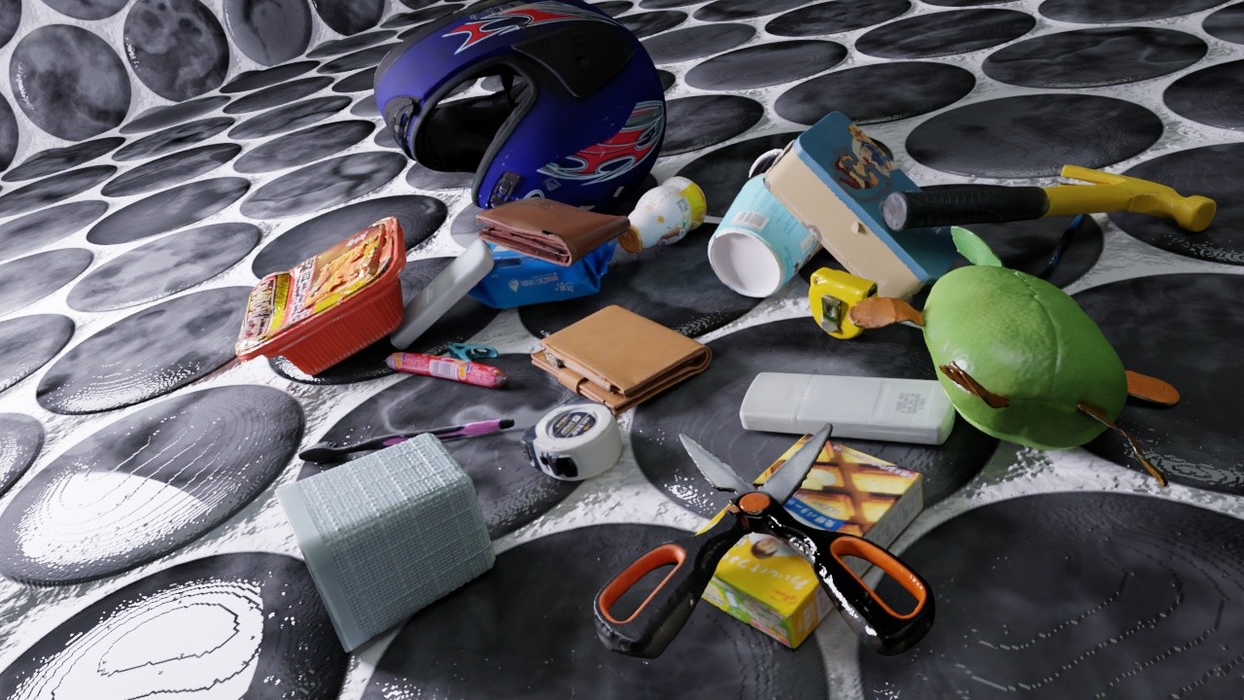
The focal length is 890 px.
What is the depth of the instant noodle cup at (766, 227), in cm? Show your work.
Edges: (784, 151), (715, 274)
Physical size: about 13.5 cm
Apparent size = sqrt((784 - 715)^2 + (274 - 151)^2) = 141 px
Distance = focal length * physical size / apparent size = 890 * 13.5 / 141 = 85.2 cm
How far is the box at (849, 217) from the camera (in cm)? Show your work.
Edges: (795, 139), (935, 281)
Physical size: about 17.4 cm
Apparent size = sqrt((935 - 795)^2 + (281 - 139)^2) = 199 px
Distance = focal length * physical size / apparent size = 890 * 17.4 / 199 = 77.8 cm
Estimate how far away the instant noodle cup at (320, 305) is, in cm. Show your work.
Edges: (235, 347), (405, 263)
Physical size: about 19.4 cm
Apparent size = sqrt((405 - 235)^2 + (347 - 263)^2) = 190 px
Distance = focal length * physical size / apparent size = 890 * 19.4 / 190 = 90.9 cm
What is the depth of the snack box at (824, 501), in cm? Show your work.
Edges: (861, 452), (763, 632)
Physical size: about 12.7 cm
Apparent size = sqrt((861 - 763)^2 + (632 - 452)^2) = 205 px
Distance = focal length * physical size / apparent size = 890 * 12.7 / 205 = 55.1 cm
